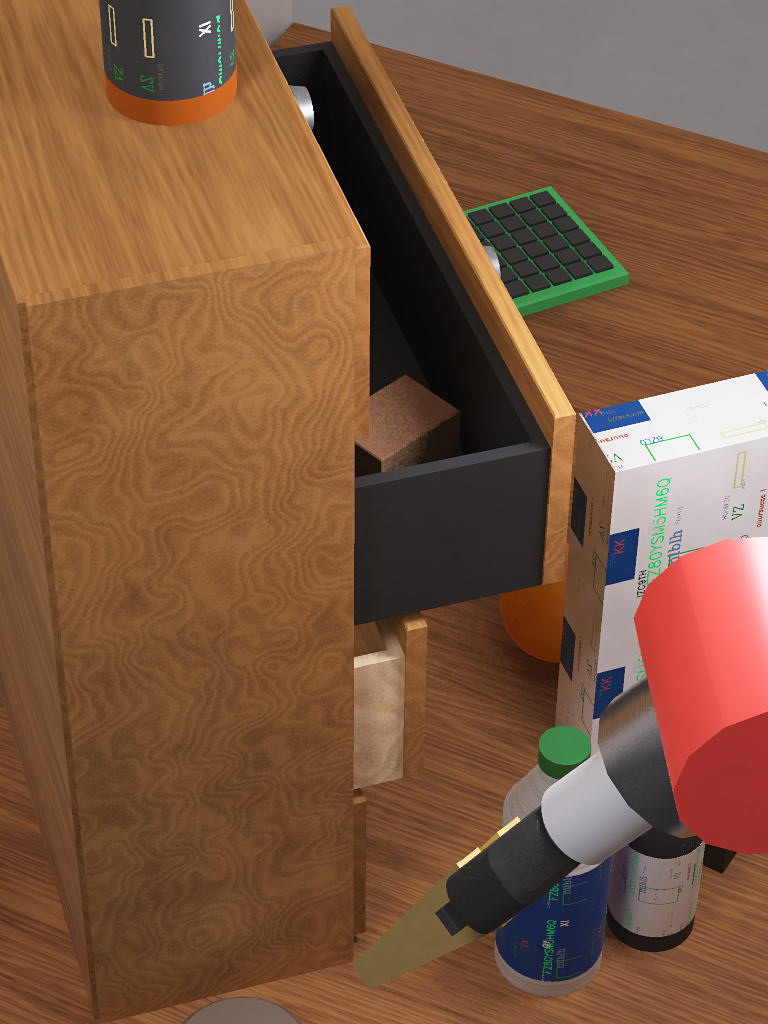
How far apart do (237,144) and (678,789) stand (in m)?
0.397

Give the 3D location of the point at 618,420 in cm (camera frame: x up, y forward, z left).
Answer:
(5.5, 160.5, -14.0)

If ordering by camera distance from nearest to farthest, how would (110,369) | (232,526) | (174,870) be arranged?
(110,369), (232,526), (174,870)

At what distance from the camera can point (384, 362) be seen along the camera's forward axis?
5.363 feet

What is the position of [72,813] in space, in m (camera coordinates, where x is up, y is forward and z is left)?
(-0.167, 1.491, 0.173)

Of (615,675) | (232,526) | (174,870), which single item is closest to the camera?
(232,526)

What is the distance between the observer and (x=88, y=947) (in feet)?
5.163

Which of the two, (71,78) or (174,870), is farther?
(174,870)

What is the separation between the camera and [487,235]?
7.106ft

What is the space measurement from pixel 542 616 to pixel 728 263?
49.4 cm

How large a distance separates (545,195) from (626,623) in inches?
24.89

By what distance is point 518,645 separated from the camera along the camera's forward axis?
1.830 meters

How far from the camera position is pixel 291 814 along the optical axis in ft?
5.063

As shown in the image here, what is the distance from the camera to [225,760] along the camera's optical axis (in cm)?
149.5

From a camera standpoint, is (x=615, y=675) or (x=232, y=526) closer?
(x=232, y=526)

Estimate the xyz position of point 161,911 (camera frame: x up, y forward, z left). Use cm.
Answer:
(-23.3, 156.6, 13.0)

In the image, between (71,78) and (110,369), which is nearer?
(110,369)

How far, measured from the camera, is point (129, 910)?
1556mm

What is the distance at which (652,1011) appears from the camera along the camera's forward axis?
1.630 meters

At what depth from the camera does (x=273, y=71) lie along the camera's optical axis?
1404 mm

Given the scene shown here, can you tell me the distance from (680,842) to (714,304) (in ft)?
2.144

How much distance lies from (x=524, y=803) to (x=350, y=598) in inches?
7.60

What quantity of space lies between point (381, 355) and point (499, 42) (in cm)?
247.1
